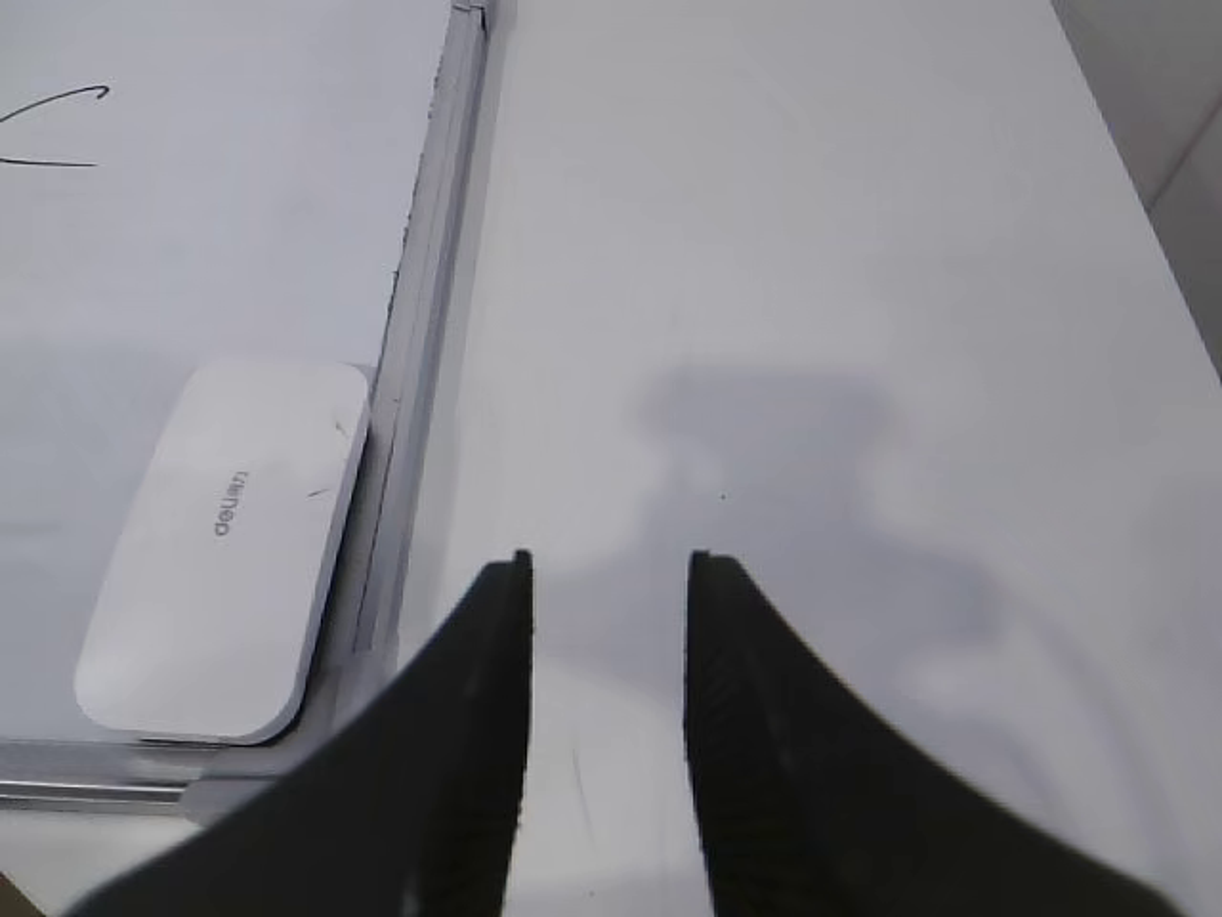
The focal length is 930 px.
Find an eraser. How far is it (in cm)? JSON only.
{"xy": [224, 549], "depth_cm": 28.9}
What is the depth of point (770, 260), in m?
0.430
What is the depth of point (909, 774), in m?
0.073
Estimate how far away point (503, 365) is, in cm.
38.7
